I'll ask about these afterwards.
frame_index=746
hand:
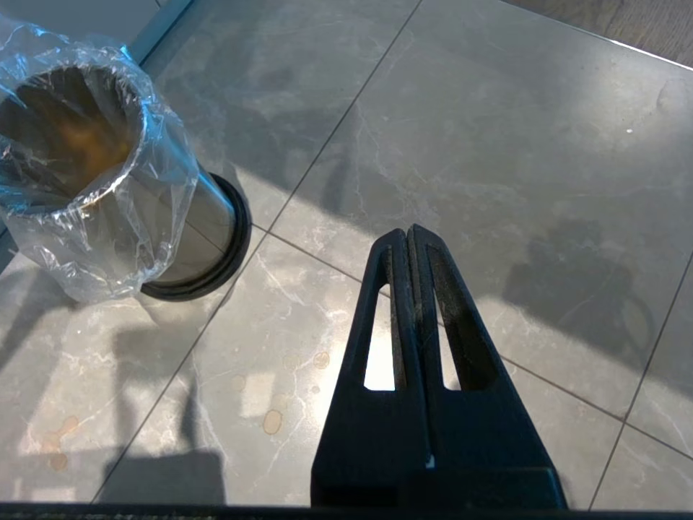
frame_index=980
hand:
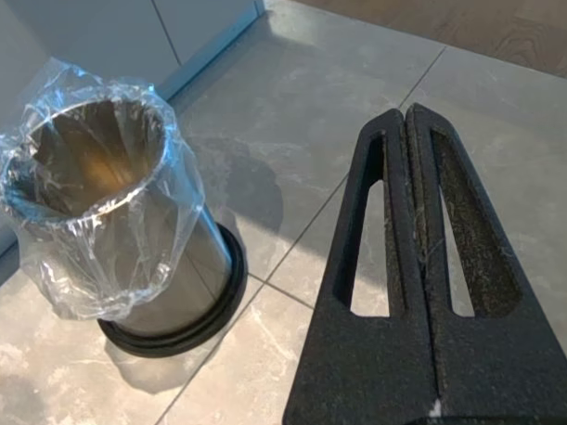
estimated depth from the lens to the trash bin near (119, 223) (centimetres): 63.5
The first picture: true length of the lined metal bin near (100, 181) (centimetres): 35.2
